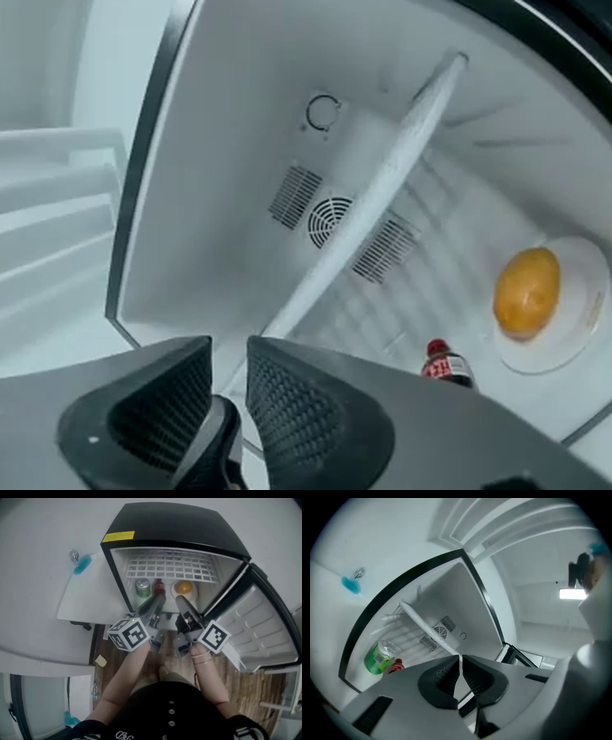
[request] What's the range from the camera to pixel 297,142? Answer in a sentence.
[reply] The z-distance from the camera to pixel 297,142 is 33.0 centimeters.
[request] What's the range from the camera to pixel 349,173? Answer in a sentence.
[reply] The z-distance from the camera to pixel 349,173 is 32.9 centimeters.
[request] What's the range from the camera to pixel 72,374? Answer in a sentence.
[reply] The z-distance from the camera to pixel 72,374 is 5.1 centimeters.
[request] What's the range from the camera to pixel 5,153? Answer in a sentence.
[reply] The z-distance from the camera to pixel 5,153 is 37.2 centimeters.
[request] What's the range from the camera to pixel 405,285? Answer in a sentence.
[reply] The z-distance from the camera to pixel 405,285 is 37.0 centimeters.
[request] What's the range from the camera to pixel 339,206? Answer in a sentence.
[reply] The z-distance from the camera to pixel 339,206 is 34.2 centimeters.
